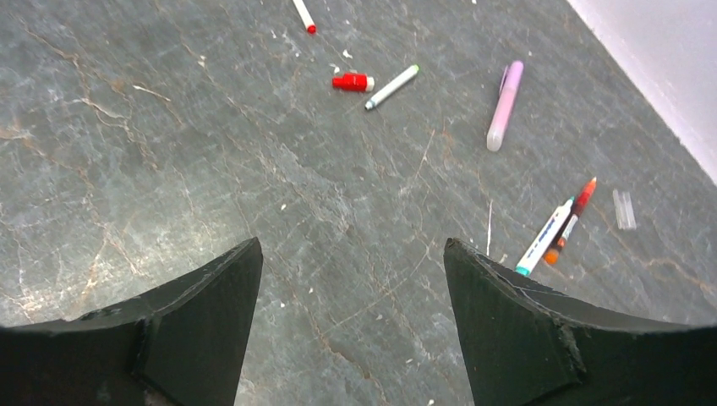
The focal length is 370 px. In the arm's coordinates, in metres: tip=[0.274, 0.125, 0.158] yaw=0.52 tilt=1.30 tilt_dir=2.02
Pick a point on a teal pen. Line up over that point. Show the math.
Teal pen: pixel (544, 238)
Spot straight below the gripper: (309, 299)
Gap right in the picture ≈ 0.214 m
Gap up in the picture ≈ 0.061 m
Picture right, in the arm's axes = (cos(yaw), sin(yaw)) = (cos(0.52), sin(0.52)) = (0.868, 0.497)
Picture up, in the arm's axes = (-sin(yaw), cos(yaw)) = (-0.497, 0.868)
Move = gap right × picture right + gap up × picture up = 0.214 × (0.868, 0.497) + 0.061 × (-0.497, 0.868) = (0.155, 0.159) m
New position = tip + move = (0.274, 0.125) + (0.155, 0.159) = (0.429, 0.284) m
Distance to move = √(0.155² + 0.159²) = 0.222 m
Lined up already (within 0.02 m)? 0.222 ≥ 0.02, so no
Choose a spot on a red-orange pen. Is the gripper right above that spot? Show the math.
Red-orange pen: pixel (571, 222)
Spot straight below the gripper: (309, 299)
Gap right in the picture ≈ 0.248 m
Gap up in the picture ≈ 0.079 m
Picture right, in the arm's axes = (cos(yaw), sin(yaw)) = (cos(0.52), sin(0.52)) = (0.868, 0.497)
Picture up, in the arm's axes = (-sin(yaw), cos(yaw)) = (-0.497, 0.868)
Move = gap right × picture right + gap up × picture up = 0.248 × (0.868, 0.497) + 0.079 × (-0.497, 0.868) = (0.176, 0.192) m
New position = tip + move = (0.274, 0.125) + (0.176, 0.192) = (0.450, 0.317) m
Distance to move = √(0.176² + 0.192²) = 0.260 m
Lined up (within 0.02 m)? 0.260 ≥ 0.02, so no
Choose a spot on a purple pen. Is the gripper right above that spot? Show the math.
Purple pen: pixel (504, 105)
Spot straight below the gripper: (309, 299)
Gap right in the picture ≈ 0.189 m
Gap up in the picture ≈ 0.199 m
Picture right, in the arm's axes = (cos(yaw), sin(yaw)) = (cos(0.52), sin(0.52)) = (0.868, 0.497)
Picture up, in the arm's axes = (-sin(yaw), cos(yaw)) = (-0.497, 0.868)
Move = gap right × picture right + gap up × picture up = 0.189 × (0.868, 0.497) + 0.199 × (-0.497, 0.868) = (0.065, 0.267) m
New position = tip + move = (0.274, 0.125) + (0.065, 0.267) = (0.339, 0.392) m
Distance to move = √(0.065² + 0.267²) = 0.275 m
Lined up (within 0.02 m)? 0.275 ≥ 0.02, so no
